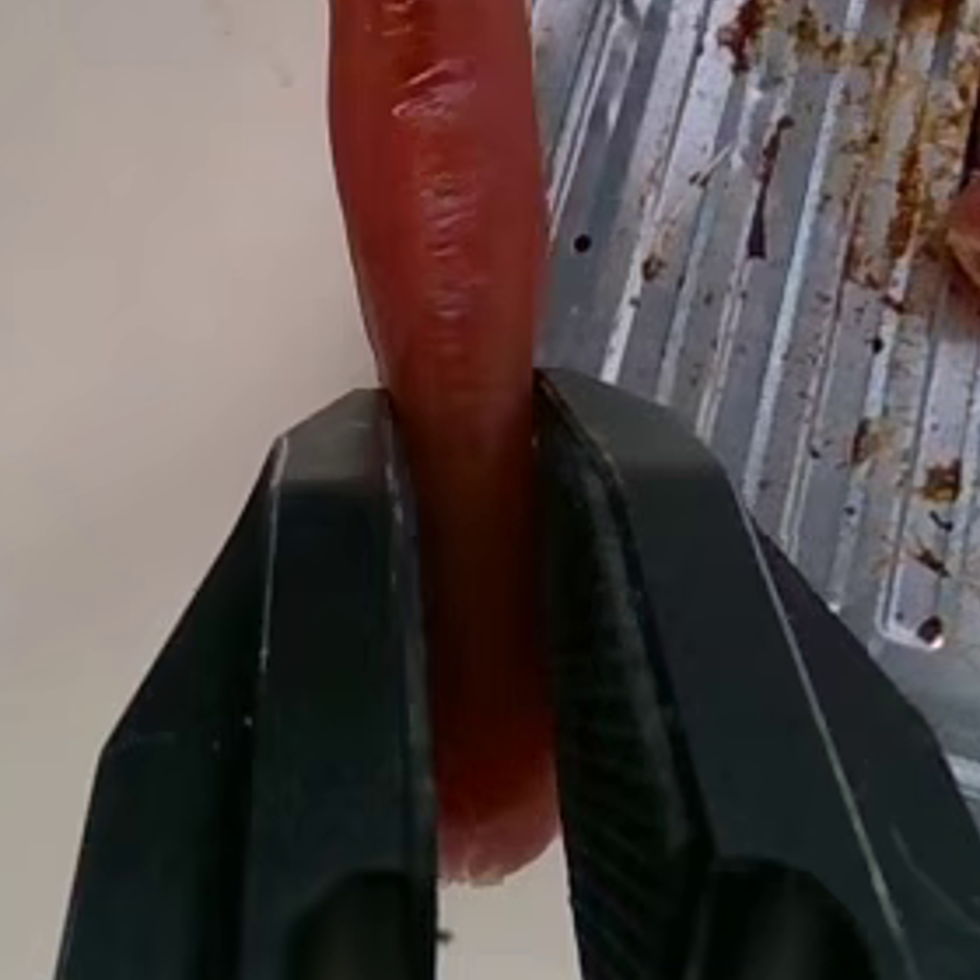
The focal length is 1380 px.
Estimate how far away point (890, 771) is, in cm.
6.1
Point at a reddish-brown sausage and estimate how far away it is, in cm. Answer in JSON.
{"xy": [432, 92], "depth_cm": 9.2}
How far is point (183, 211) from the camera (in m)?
0.173
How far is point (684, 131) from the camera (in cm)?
18.0
